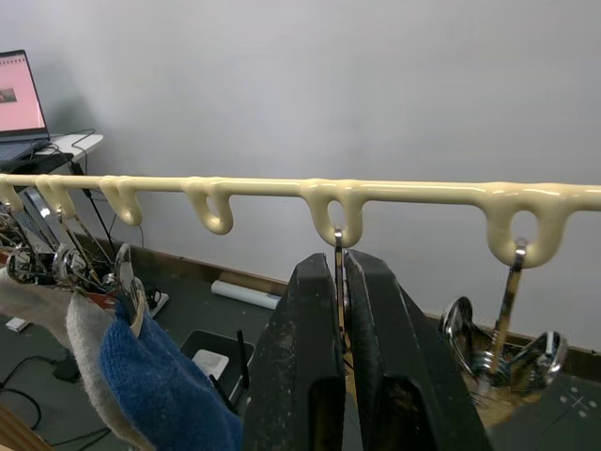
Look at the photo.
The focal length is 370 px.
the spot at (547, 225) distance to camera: 9.1 cm
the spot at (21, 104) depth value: 100.8 cm
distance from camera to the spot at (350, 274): 9.1 cm
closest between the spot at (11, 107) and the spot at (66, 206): The spot at (66, 206)
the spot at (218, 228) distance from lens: 13.0 cm
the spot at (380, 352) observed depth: 6.3 cm
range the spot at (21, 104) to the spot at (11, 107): 3.3 cm
